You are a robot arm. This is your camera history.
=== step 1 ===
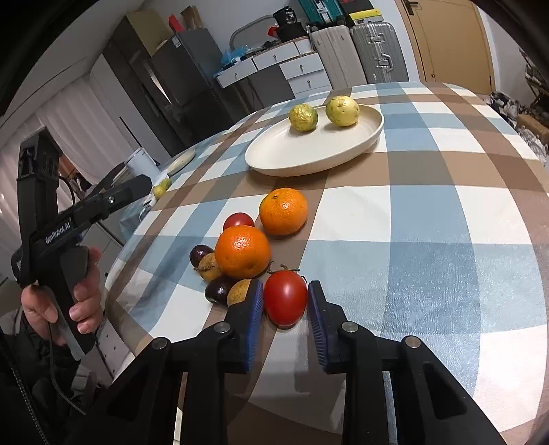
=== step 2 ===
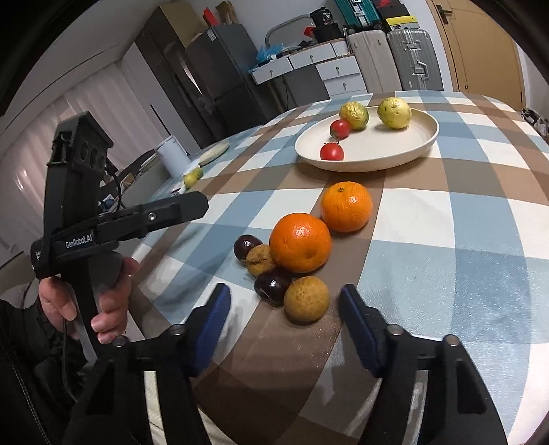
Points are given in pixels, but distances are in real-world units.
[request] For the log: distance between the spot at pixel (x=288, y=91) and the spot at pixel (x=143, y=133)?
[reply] 95.5 inches
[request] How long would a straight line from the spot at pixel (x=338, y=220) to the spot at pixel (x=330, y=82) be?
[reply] 72.2 inches
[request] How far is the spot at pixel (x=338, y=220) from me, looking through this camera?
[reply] 5.9 inches
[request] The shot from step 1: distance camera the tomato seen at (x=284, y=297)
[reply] 4.6 inches
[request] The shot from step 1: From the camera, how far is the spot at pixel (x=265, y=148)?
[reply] 12.3 inches
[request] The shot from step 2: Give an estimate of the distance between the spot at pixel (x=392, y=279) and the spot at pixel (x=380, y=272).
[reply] 0.4 inches
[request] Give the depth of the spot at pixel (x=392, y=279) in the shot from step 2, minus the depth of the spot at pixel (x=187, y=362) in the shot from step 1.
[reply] 2.3 inches
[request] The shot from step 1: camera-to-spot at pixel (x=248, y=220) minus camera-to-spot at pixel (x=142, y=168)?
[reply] -28.9 inches
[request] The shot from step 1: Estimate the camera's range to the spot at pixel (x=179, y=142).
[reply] 94.3 inches
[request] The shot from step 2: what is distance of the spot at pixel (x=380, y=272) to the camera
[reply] 5.1 inches
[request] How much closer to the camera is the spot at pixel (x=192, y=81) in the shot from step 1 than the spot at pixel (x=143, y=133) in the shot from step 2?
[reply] 39.5 inches
